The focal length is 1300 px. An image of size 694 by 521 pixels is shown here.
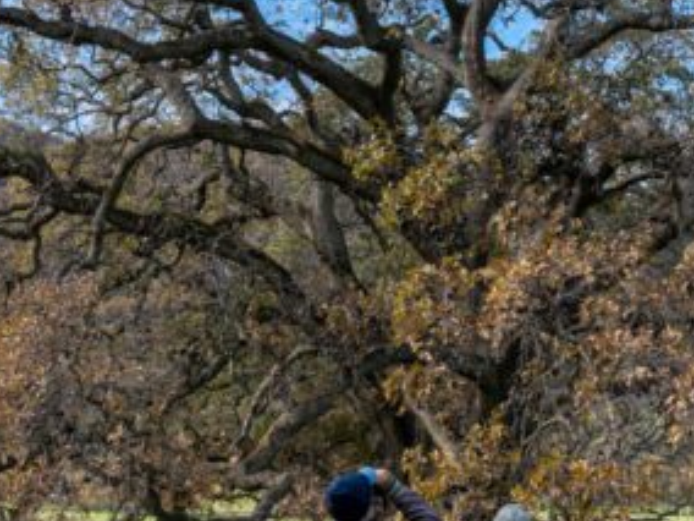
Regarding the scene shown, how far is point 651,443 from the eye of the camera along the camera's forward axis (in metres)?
15.1

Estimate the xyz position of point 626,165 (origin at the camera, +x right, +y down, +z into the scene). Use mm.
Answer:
(4459, -1526, 20496)

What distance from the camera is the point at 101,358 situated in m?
18.3

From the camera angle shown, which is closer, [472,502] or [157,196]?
[472,502]

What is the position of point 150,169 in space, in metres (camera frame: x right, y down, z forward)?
(-3.87, -1.81, 25.79)

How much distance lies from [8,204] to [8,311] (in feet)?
17.3

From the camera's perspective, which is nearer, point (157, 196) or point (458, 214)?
point (458, 214)

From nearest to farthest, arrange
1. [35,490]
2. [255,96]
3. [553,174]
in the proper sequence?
[35,490], [553,174], [255,96]

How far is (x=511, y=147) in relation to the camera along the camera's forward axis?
19.8 meters

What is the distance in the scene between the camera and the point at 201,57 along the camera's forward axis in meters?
21.1

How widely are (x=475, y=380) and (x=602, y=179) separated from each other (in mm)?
4530

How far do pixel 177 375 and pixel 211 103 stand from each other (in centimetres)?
552

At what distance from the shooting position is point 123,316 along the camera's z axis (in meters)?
21.2

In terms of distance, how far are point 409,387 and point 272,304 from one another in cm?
583

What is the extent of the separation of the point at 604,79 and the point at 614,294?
23.5 ft

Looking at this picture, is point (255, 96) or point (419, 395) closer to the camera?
point (419, 395)

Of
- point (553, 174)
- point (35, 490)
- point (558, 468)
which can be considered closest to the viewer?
point (558, 468)

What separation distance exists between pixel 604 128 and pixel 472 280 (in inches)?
175

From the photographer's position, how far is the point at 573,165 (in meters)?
20.1

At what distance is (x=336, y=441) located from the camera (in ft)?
96.6

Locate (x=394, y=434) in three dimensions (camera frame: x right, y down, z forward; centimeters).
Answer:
(86, 305, 2325)

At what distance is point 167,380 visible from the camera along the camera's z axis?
20501 millimetres

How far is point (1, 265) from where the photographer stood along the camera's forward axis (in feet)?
79.8
